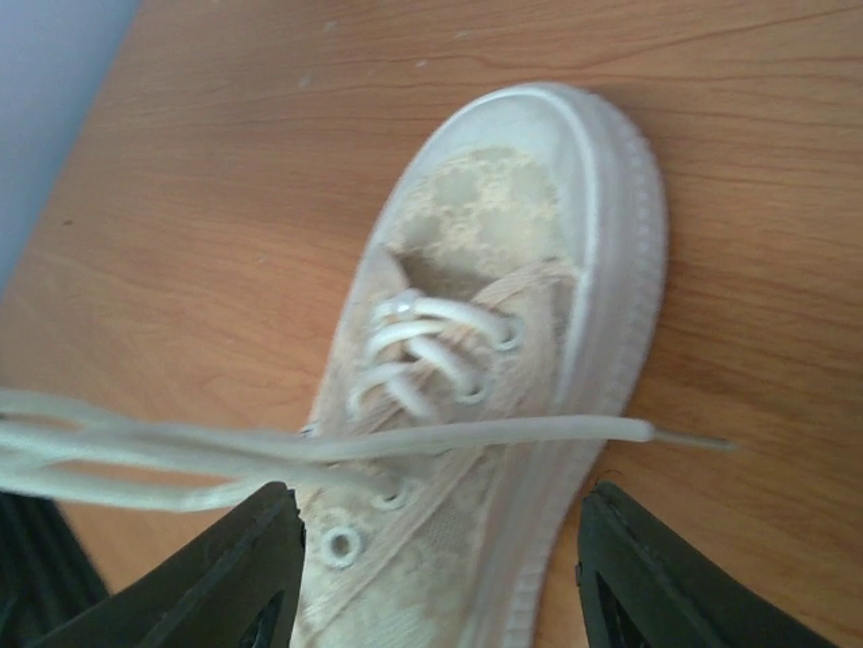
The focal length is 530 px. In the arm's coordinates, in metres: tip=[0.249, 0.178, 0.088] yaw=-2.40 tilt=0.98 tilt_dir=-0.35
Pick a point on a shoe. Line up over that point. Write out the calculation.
Shoe: pixel (492, 340)
Going straight down, the gripper lands at: (543, 518)
Error right in the image ≈ -0.004 m
Error up in the image ≈ 0.042 m
Image right, in the arm's axes = (cos(yaw), sin(yaw)) = (cos(-2.40), sin(-2.40)) = (-0.737, -0.675)
Image up, in the arm's axes = (-sin(yaw), cos(yaw)) = (0.675, -0.737)
Move = error right × image right + error up × image up = -0.004 × (-0.737, -0.675) + 0.042 × (0.675, -0.737) = (0.031, -0.028) m
Goal = tip + move = (0.249, 0.178) + (0.031, -0.028) = (0.280, 0.150) m
Length of the move = √(0.031² + (-0.028)²) = 0.042 m
Lined up already (within 0.02 m)? 0.042 ≥ 0.02, so no
